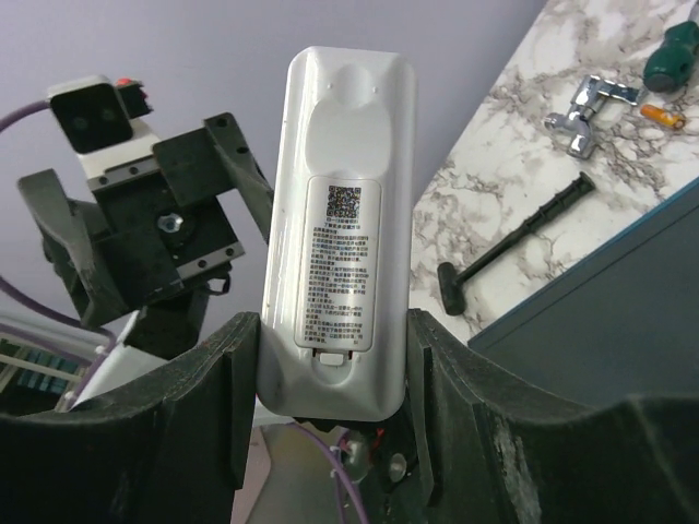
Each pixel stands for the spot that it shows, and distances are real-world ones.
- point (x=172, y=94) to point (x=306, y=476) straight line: 59.6 centimeters
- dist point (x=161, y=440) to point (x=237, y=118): 63.1 centimeters
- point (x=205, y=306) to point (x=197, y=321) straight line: 2.1 centimeters
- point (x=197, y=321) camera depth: 40.5 centimeters
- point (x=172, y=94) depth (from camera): 60.5 centimeters
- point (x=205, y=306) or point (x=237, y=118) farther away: point (x=237, y=118)
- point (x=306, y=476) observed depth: 64.8 centimeters
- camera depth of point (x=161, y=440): 7.0 centimeters
